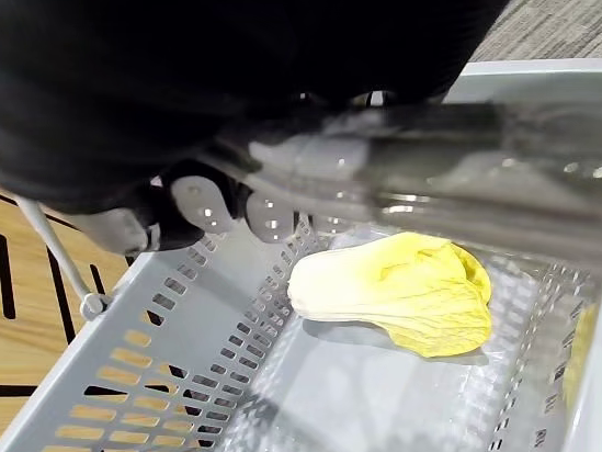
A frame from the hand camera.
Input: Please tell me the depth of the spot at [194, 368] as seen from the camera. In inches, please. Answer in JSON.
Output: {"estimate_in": 10.2}
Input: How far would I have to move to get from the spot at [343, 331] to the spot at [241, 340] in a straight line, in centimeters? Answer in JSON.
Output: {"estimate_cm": 9.6}
